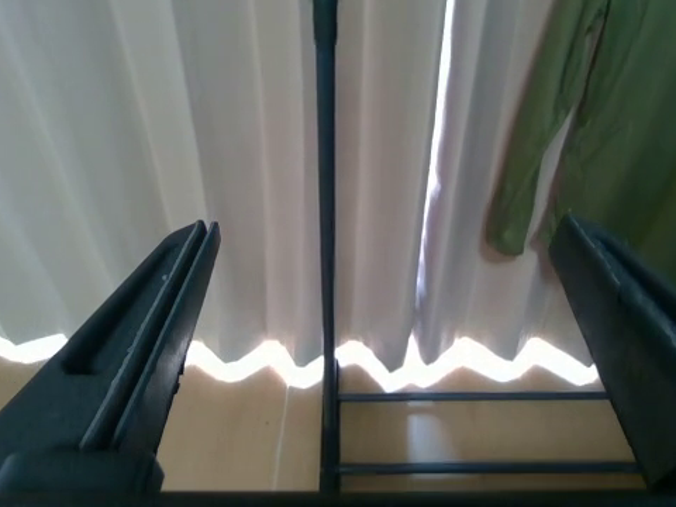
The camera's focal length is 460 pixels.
Operator: please estimate depth for pixel column 585, row 44
a. 23.9 in b. 11.2 in
Robot: a.
Operator: Find the depth of pixel column 366, row 303.
a. 79.8 in b. 40.0 in
Robot: b.
Operator: Range to pixel column 487, row 373?
a. 28.7 in b. 41.7 in c. 60.4 in d. 19.8 in
Robot: b.
Operator: How far off is pixel column 658, row 111 from whoever took this picture?
a. 22.8 in b. 11.6 in
Robot: a.
